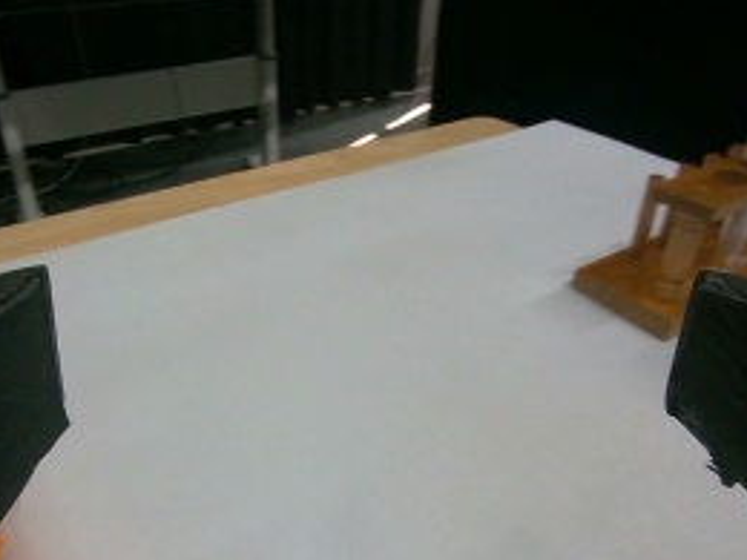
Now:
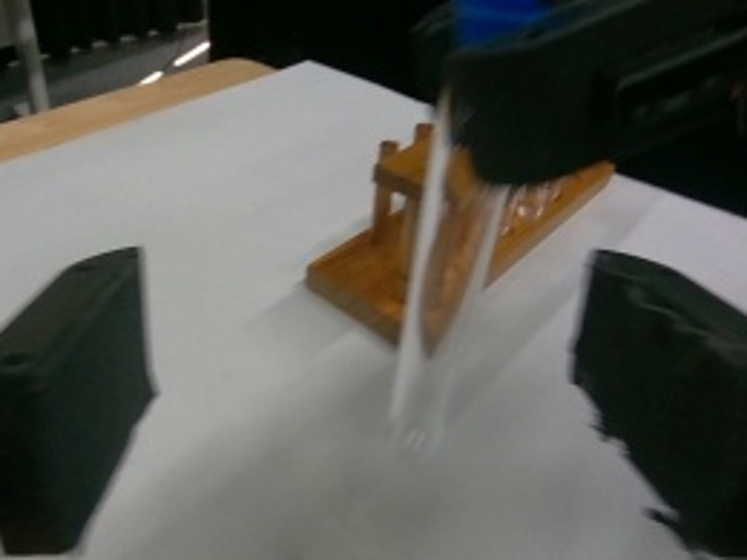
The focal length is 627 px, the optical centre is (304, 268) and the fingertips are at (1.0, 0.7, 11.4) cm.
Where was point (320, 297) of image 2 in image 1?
[584, 295]
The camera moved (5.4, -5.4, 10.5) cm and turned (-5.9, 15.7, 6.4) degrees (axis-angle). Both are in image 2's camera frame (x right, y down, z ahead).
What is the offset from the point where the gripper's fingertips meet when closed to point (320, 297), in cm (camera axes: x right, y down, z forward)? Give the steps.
In image 1: (584, 295)
Lens distortion: small
Corrected for the turn = (584, 295) rotated by (5.9, -15.7, -6.4) degrees = (395, 211)
Parallax in y = 211 − 297 = -86 px
Pixels from centre = 211 − 268 = -57 px
Depth = (focal length × move down − pixels from centre × move ahead) ÷ parallax = (627 × (-5.4) − (-57) × 10.5) ÷ (-86) = (-3385.8 − (-598.5)) ÷ (-86) = -2787.3 ÷ (-86) = 32.4 cm
Right of the camera = (x − centre x) × depth ÷ focal length = (320 − 304) × 32.4 ÷ 627 = 0.8 cm
Down from the camera = (y − centre y) × depth ÷ focal length = (297 − 268) × 32.4 ÷ 627 = 1.5 cm
From the fingertips = (right, down, depth) − fingertips = (0.8, 1.5, 32.4) − (1.0, 0.7, 11.4) = (-0.2, 0.8, 21.0) cm
Would the fingertips close on that exact spot? no
